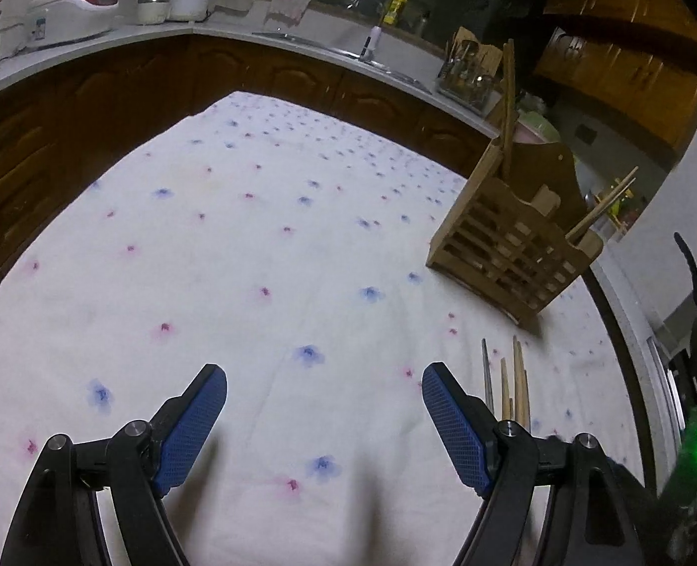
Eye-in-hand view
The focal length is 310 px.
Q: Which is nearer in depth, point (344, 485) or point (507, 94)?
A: Point (344, 485).
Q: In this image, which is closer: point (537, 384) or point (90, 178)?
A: Point (537, 384).
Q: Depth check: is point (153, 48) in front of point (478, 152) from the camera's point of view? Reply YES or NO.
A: YES.
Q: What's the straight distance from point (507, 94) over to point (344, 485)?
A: Roughly 304 millimeters.
